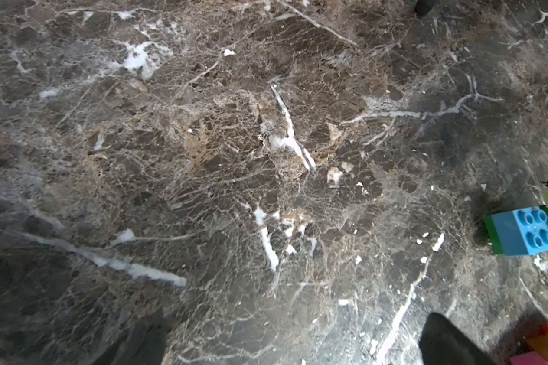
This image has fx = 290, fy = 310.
Prompt: how far ahead along the gripper direction is the blue brick
Response: About 11.1 cm.

Prompt: How far do I shift left or right to line up with the blue brick?
Response: Right: 18.3 cm.

